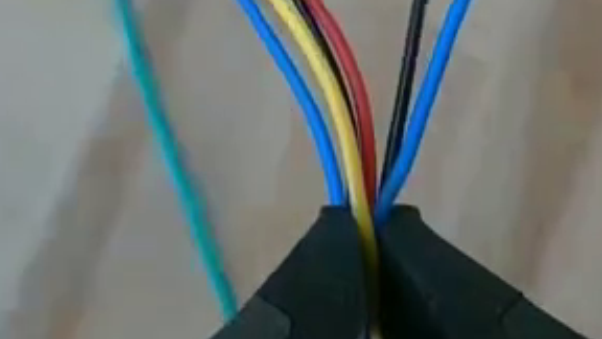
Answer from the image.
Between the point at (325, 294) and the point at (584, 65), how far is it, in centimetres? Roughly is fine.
around 15 centimetres
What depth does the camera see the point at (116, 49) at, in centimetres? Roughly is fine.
around 16 centimetres
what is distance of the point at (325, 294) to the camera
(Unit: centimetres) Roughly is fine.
around 7 centimetres
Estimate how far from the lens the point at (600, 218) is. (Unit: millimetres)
around 199 millimetres
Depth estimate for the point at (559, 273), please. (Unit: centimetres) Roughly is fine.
around 19 centimetres
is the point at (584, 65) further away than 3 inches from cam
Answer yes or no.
yes
